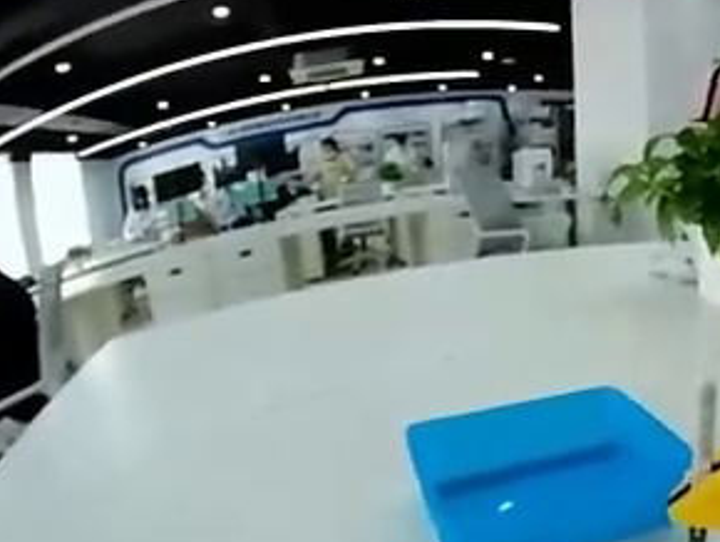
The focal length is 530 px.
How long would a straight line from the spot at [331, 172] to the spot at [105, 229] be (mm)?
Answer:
About 2747 mm.
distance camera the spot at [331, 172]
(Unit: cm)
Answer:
About 546.7 cm.
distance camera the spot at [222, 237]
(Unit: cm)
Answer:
About 278.1 cm.
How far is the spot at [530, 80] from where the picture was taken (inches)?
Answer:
About 209.3 in.
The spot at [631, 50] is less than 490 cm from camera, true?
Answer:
Yes.
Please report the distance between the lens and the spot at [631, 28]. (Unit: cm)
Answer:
About 282.7 cm.
